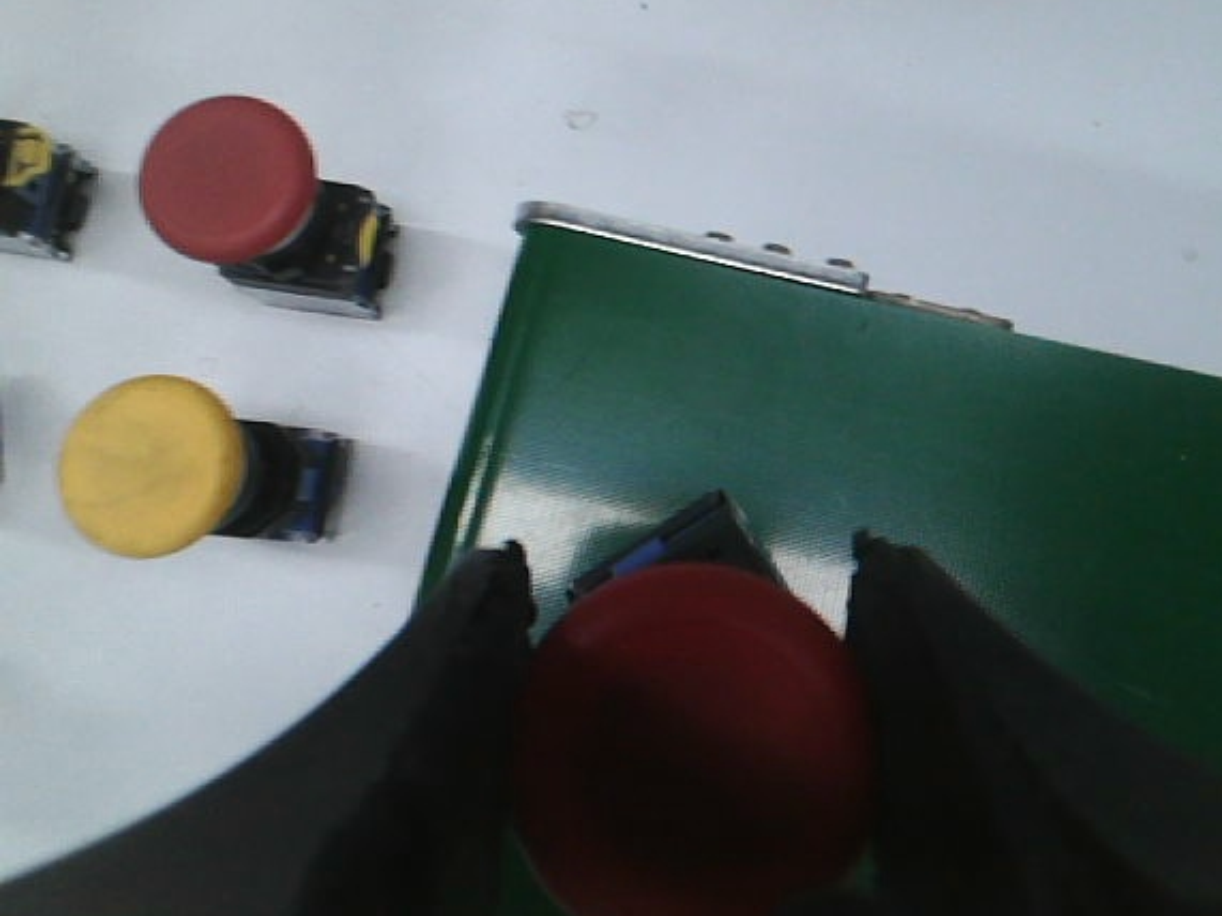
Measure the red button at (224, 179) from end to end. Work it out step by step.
Actual size ~ 3.7 cm
Opposite edges: (140, 179), (315, 179)
Apparent size = 315 - 140 = 175 px
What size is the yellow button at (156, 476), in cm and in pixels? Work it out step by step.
Actual size ~ 3.7 cm
Opposite edges: (112, 388), (189, 543)
Apparent size = sqrt((189 - 112)**2 + (543 - 388)**2) = 173 px
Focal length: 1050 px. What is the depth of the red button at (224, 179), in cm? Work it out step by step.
Distance = focal length * actual size / apparent size = 1050 * 3.7 / 175 = 22.2 cm
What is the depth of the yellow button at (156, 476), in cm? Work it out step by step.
Distance = focal length * actual size / apparent size = 1050 * 3.7 / 173 = 22.5 cm
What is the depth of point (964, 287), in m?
0.304
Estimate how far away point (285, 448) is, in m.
0.259
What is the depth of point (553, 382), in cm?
22.8
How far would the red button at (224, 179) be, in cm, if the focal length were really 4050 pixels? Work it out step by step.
Distance = focal length * actual size / apparent size = 4050 * 3.7 / 175 = 85.6 cm
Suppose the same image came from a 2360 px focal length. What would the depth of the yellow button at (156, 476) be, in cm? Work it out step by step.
Distance = focal length * actual size / apparent size = 2360 * 3.7 / 173 = 50.5 cm
